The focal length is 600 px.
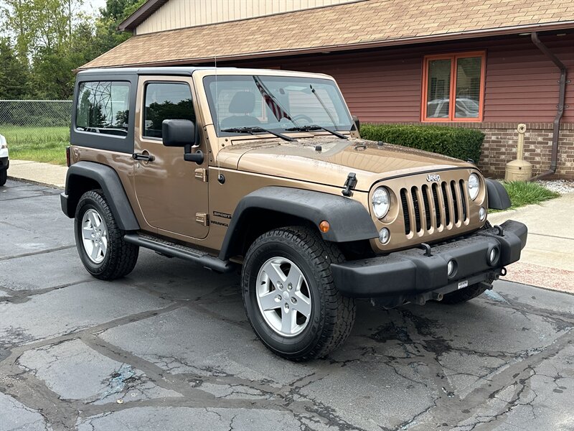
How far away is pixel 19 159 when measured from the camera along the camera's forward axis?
17.3 metres

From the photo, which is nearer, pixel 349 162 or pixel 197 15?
pixel 349 162

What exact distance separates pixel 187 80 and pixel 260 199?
1.38 metres

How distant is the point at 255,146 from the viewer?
14.8ft

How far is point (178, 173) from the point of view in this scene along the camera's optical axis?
4.78m

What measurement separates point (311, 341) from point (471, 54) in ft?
34.7

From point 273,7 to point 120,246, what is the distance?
14.0 metres

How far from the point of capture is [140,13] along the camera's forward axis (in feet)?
71.2

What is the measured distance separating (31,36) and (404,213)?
4630 cm

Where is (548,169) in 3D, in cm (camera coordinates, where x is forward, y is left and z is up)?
(1178, -510, 90)

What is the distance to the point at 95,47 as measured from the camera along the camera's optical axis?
46219 mm

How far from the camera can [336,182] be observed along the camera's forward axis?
373 cm

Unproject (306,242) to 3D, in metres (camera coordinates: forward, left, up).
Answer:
(3.74, -0.12, -0.17)

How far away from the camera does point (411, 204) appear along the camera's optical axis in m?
3.80

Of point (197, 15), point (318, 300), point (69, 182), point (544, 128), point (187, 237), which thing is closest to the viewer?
point (318, 300)

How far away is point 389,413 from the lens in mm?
3318

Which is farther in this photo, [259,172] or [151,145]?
[151,145]

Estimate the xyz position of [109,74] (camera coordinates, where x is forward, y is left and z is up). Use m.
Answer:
(5.57, 1.64, 1.30)

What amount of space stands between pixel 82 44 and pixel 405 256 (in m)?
45.4

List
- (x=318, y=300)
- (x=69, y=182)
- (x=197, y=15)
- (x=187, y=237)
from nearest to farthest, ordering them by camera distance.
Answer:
(x=318, y=300)
(x=187, y=237)
(x=69, y=182)
(x=197, y=15)

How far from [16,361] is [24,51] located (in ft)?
148

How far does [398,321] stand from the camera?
15.4ft

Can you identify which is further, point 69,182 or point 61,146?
point 61,146
